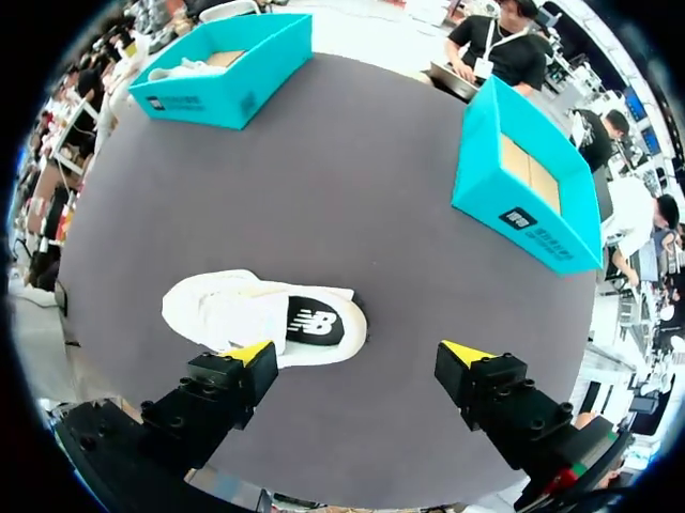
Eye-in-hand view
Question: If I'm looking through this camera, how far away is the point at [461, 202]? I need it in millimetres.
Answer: That's 340 millimetres.

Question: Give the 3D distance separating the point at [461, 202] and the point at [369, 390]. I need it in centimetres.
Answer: Approximately 33.6 centimetres.

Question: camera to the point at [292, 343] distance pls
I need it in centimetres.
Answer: Roughly 25.1 centimetres from the viewpoint.

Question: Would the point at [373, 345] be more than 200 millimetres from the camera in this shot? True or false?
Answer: True

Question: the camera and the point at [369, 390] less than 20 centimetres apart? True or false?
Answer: False

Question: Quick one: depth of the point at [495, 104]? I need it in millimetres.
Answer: Roughly 258 millimetres from the viewpoint.

